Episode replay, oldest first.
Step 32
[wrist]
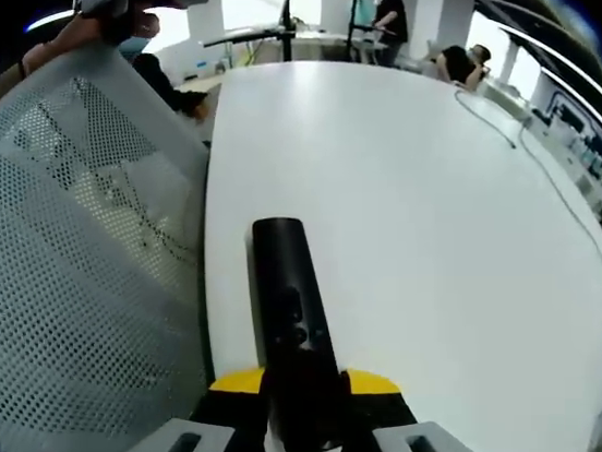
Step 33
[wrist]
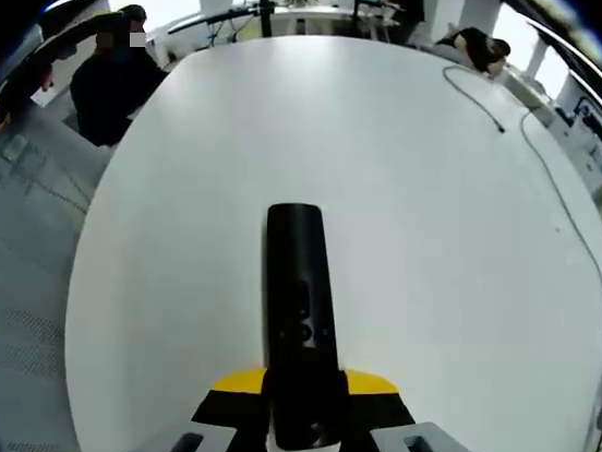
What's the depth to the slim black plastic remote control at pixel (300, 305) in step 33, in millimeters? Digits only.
115
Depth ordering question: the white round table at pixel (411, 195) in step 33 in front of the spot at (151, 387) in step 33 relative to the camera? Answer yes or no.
no
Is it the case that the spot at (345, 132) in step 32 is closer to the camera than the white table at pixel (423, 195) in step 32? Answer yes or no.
no
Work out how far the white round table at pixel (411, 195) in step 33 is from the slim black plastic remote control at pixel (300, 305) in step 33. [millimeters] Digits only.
133
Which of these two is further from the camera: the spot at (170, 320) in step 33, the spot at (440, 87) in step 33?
spot at (440, 87) in step 33
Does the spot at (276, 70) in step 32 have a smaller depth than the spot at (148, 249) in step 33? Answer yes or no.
no
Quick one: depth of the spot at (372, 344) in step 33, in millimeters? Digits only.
121
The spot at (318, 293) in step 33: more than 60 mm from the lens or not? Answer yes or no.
yes
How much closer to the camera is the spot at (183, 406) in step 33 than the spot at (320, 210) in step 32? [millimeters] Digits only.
93
